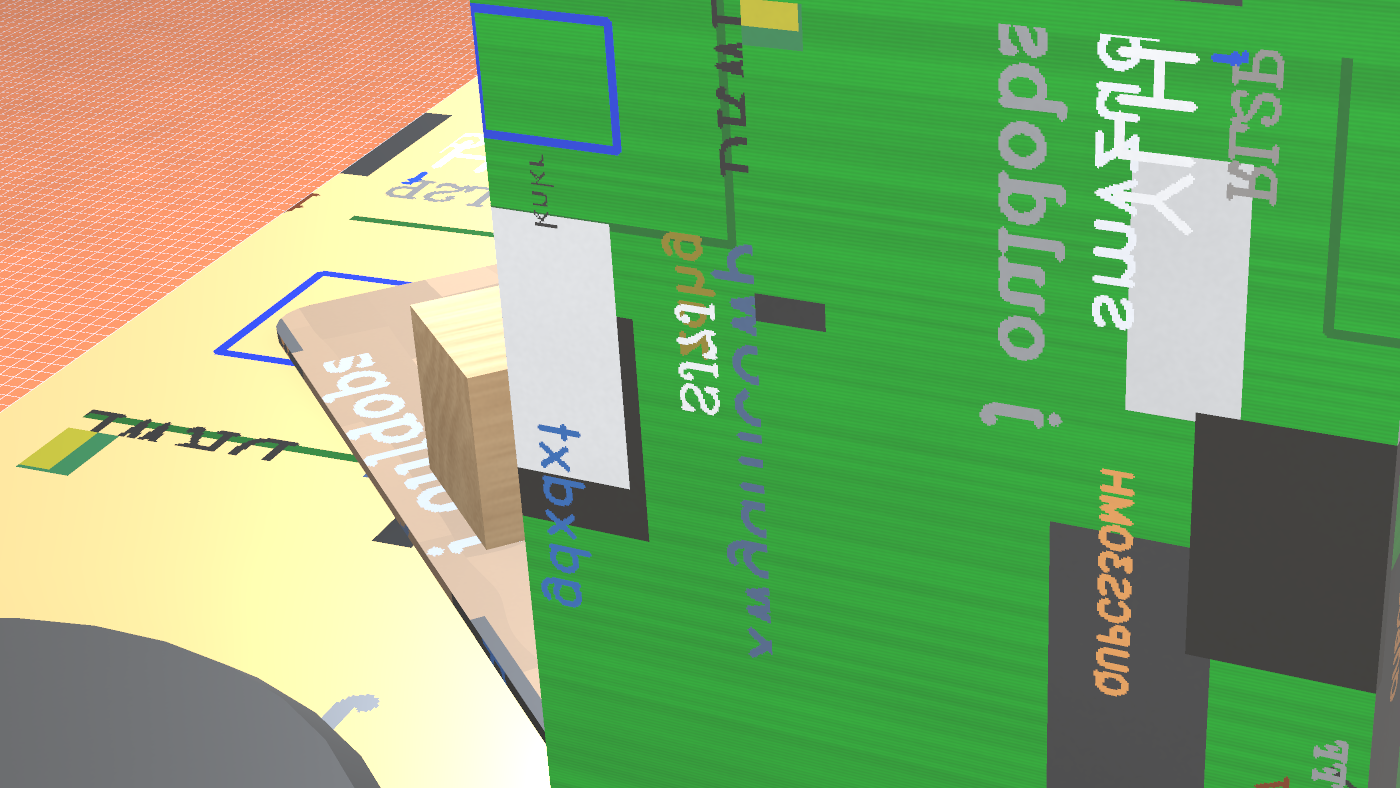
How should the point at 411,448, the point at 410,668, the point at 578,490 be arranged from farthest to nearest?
the point at 411,448, the point at 410,668, the point at 578,490

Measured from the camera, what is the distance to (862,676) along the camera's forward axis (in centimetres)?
26.5

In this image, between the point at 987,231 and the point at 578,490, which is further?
the point at 578,490

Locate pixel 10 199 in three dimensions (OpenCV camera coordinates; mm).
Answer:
(-653, -184, 2263)

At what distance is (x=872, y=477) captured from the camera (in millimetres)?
252

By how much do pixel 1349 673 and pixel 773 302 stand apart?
2.71 inches

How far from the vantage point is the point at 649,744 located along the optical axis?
0.932 ft

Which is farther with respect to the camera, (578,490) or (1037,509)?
(578,490)

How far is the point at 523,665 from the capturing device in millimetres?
390

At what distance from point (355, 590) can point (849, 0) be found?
21.6cm

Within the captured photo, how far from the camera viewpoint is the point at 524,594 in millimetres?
410

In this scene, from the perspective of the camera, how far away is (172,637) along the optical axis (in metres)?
0.408

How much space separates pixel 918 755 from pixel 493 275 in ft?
0.926

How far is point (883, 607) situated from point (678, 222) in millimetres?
48

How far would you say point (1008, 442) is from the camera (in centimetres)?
24.3

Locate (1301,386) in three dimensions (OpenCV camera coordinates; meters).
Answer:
(0.057, -0.001, 0.225)

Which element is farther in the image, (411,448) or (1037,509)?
(411,448)

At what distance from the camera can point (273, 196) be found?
7.324ft

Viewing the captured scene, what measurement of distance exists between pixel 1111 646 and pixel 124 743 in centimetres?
16.4

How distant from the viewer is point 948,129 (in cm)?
23.0

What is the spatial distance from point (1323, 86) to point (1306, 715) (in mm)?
67

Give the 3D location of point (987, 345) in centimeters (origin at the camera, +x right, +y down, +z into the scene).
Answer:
(2.9, -0.5, 23.9)

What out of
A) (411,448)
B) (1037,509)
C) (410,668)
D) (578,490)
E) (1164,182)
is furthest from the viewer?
(411,448)
